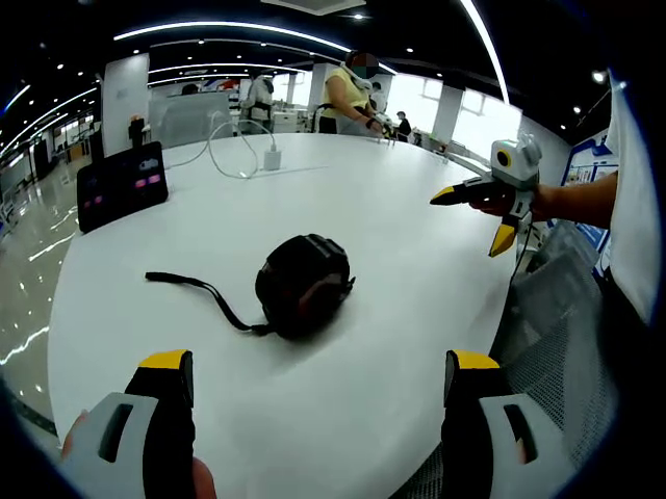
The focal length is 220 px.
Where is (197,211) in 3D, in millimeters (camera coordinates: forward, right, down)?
(356, -243, -75)

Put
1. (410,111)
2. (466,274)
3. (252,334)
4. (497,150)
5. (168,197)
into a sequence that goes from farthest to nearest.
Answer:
1. (410,111)
2. (168,197)
3. (466,274)
4. (497,150)
5. (252,334)

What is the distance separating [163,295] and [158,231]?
15.5 centimetres

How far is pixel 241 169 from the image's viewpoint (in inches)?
21.63

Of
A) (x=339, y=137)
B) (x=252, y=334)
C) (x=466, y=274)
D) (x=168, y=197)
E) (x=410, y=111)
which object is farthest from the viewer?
(x=410, y=111)

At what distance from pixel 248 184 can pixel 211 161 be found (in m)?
0.27

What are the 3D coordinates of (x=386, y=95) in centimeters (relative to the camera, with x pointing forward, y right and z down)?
(504.0, 174.0, -456.5)

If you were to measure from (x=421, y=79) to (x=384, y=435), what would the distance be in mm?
6760

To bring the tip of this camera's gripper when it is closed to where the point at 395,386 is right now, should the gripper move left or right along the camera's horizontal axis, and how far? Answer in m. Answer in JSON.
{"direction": "right", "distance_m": 0.063}

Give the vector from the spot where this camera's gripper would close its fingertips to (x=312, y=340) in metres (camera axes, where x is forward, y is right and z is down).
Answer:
(0.089, -0.018, 0.030)

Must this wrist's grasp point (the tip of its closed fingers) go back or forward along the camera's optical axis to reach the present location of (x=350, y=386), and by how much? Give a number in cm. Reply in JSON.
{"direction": "forward", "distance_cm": 5.6}

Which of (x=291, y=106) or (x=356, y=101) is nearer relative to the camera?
(x=356, y=101)

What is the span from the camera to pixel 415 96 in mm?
4524

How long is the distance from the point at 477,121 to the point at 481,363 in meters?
5.94

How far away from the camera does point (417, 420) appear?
0.14 meters

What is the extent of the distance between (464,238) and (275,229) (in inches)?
16.26

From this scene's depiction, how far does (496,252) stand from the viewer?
210 millimetres

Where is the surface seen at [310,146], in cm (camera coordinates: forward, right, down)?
(90.8, -7.3, -47.6)

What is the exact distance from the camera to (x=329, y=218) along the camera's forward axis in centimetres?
39.5

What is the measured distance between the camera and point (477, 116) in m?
3.58

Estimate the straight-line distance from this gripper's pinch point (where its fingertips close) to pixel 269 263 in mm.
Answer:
92

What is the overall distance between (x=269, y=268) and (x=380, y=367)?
0.14 m

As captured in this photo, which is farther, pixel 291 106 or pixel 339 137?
pixel 291 106

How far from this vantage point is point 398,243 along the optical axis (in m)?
0.36

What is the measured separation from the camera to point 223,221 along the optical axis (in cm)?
34.0

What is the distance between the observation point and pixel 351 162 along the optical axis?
0.76 meters

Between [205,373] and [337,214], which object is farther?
[337,214]
